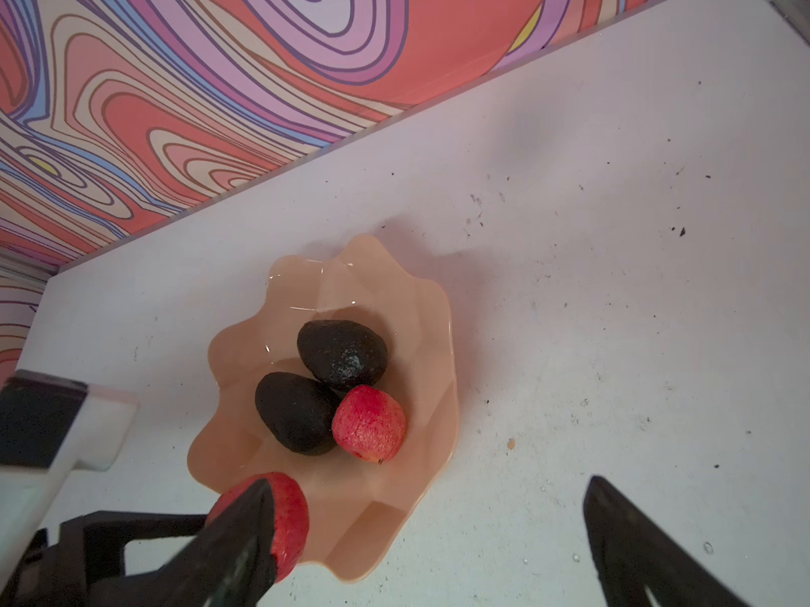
Q: Width across the red apple seen at (370, 418), please. I need it in inches.
A: 2.1 inches
Q: What's your best estimate of how long the avocado seen at (343, 350) is, in inches?
A: 3.1 inches
Q: please estimate depth for the avocado seen at (343, 350)
I need it in inches.
A: 11.0 inches
Q: what's the real distance the fruit bowl seen at (363, 498) to the avocado seen at (343, 350)
I need it in inches.
A: 4.3 inches
